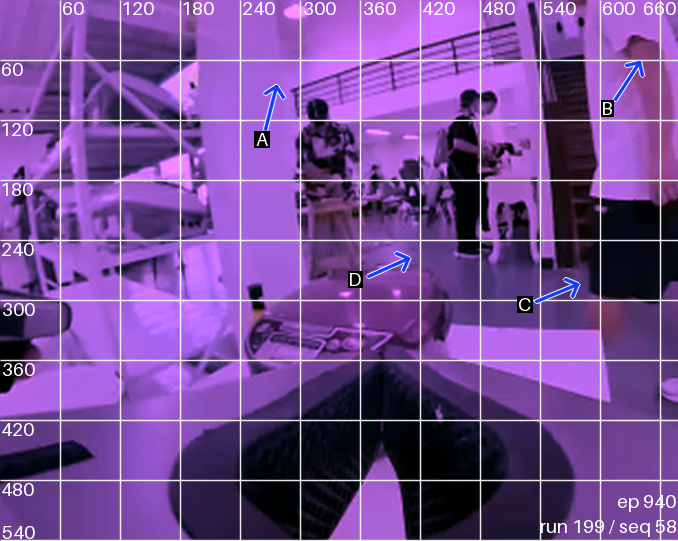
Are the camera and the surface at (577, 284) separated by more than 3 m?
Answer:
no
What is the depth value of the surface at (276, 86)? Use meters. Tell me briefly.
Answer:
From where the picture was taken, the surface at (276, 86) is about 1.16 m away.
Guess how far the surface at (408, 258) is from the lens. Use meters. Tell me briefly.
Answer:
The surface at (408, 258) sits 3.59 m from the camera.
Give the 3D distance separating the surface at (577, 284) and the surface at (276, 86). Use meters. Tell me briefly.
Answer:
distance from the surface at (577, 284) to the surface at (276, 86) is roughly 2.24 m
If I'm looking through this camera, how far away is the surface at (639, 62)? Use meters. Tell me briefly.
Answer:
The surface at (639, 62) has a depth from the camera of 0.51 m.
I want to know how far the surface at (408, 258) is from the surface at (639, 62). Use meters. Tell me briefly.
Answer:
From the surface at (408, 258) to the surface at (639, 62) it is 3.10 m.
